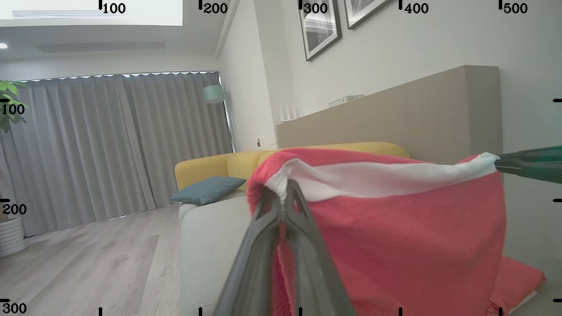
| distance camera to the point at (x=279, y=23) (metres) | 2.04 |
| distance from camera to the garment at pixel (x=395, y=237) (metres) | 0.12 |
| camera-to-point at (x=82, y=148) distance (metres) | 2.98 |
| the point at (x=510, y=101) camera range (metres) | 0.72 |
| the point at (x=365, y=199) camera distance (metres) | 0.13 |
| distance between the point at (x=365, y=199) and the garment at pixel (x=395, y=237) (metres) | 0.03 |
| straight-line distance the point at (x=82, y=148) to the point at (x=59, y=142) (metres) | 0.30 |
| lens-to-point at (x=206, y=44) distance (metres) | 3.30 |
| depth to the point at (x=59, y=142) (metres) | 2.88 |
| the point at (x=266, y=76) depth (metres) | 2.00 |
